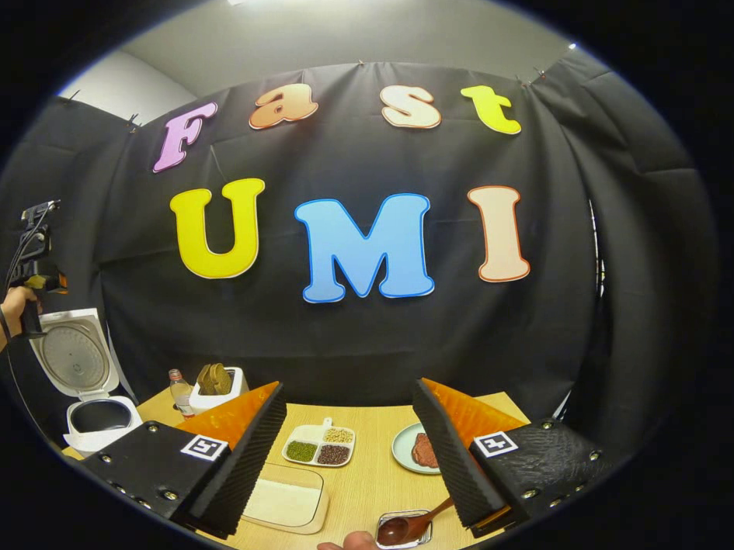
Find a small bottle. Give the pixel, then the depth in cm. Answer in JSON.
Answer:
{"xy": [182, 390], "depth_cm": 39.2}

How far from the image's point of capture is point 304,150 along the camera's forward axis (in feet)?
1.988

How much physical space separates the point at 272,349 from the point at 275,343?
25 millimetres

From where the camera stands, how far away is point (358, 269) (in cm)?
62.2

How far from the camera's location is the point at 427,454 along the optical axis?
0.384 meters

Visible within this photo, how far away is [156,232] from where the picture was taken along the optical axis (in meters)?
0.590

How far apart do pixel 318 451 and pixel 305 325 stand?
0.371m

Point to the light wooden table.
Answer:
[370, 481]

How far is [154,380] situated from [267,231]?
0.776 m

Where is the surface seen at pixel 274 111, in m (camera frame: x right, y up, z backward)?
(-0.283, 0.603, -0.594)

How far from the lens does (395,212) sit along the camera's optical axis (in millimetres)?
616

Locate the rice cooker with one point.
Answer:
(98, 419)

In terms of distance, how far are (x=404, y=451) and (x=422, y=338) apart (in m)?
0.335

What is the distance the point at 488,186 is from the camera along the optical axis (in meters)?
0.609

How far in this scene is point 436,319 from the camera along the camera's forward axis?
626mm

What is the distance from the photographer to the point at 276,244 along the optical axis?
0.618 meters

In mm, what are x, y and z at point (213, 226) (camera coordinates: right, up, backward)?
(-442, 165, -609)

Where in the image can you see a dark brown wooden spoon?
(408, 526)
